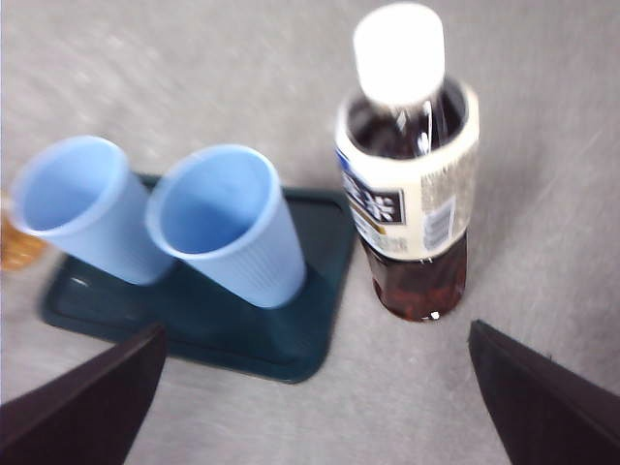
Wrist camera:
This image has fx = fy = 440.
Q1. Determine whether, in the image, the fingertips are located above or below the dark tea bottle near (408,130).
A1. In the image, the fingertips are below the dark tea bottle near (408,130).

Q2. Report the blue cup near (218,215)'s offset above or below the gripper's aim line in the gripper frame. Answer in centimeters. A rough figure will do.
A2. The gripper should go 3 centimeters down.

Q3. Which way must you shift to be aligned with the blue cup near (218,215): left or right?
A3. Confirmed: left.

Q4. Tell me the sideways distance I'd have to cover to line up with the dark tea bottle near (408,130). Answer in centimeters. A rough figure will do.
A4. I'd say 3 centimeters right.

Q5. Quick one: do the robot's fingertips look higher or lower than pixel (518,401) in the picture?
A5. The robot's fingertips are higher in the picture.

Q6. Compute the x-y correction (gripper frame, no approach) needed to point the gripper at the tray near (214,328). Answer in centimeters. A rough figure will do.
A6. Go 8 centimeters left and 12 centimeters down.

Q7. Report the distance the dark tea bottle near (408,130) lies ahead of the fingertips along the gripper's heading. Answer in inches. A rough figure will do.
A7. Something like 3 inches.

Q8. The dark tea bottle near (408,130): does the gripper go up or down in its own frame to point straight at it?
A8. The gripper should go up.

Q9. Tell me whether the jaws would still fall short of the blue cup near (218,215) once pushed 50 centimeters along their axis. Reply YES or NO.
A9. NO

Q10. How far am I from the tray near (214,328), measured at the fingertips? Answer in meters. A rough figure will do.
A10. My estimate: 0.24 meters.

